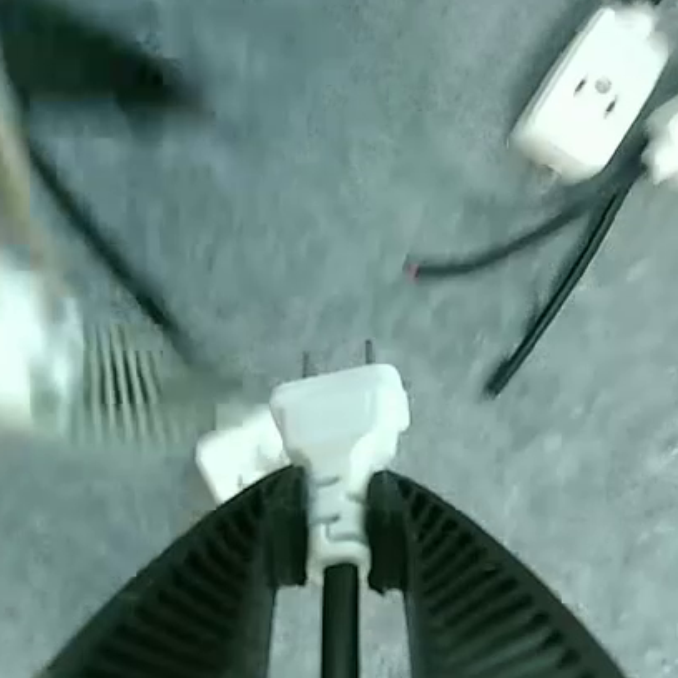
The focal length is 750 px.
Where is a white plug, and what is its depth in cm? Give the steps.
Location: (587, 102)
Edges: (547, 165), (650, 6)
Span in the image = √((650 - 547)² + (165 - 6)²) = 189 px
True span ≈ 6.1 cm
Depth = focal length · true span / span in the image = 750 · 6.1 / 189 = 24.2 cm
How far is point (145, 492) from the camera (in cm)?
23.6
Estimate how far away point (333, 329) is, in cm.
24.2
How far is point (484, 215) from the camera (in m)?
0.249
